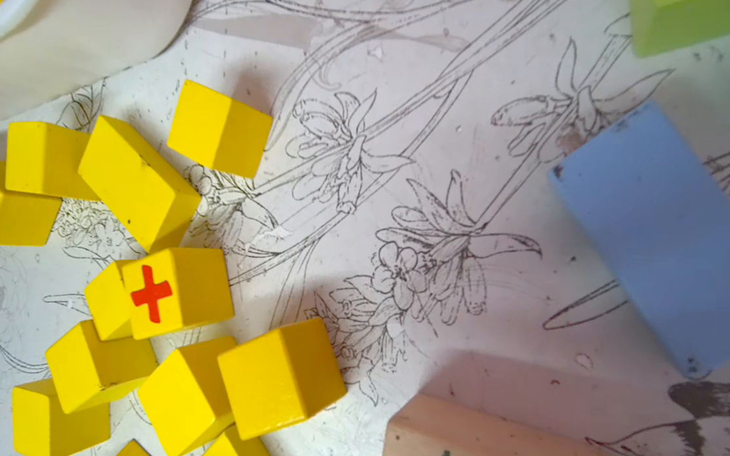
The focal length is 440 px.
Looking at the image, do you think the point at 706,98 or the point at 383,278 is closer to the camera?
the point at 706,98

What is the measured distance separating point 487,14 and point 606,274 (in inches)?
3.33

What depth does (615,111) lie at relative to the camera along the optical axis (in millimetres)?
133

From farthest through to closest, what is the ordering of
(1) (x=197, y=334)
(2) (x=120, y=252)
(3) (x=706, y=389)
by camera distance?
1. (2) (x=120, y=252)
2. (1) (x=197, y=334)
3. (3) (x=706, y=389)

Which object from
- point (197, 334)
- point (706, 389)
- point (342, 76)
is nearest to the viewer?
point (706, 389)

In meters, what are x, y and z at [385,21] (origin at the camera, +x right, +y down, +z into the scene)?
(0.007, -0.067, 0.165)

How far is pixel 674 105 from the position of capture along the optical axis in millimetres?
128

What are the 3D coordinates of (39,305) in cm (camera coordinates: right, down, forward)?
(-18.7, 4.2, 24.3)

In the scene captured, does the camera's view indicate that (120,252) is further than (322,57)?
Yes

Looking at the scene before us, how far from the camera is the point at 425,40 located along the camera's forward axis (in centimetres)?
15.8

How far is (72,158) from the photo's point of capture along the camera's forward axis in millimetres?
208

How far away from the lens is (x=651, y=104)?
117 millimetres

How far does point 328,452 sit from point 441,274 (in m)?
0.079

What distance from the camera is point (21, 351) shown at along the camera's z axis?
0.814 ft

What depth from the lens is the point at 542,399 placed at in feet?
0.442

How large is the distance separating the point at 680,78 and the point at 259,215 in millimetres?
145

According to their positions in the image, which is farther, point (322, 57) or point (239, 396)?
point (322, 57)

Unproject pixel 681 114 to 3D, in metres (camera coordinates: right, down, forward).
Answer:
(0.086, -0.028, 0.127)

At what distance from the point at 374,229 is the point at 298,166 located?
0.132 feet

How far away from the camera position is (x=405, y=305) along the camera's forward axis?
155 mm

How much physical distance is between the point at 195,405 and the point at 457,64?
144mm

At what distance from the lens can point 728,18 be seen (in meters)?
0.116

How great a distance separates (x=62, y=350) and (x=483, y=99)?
0.196m
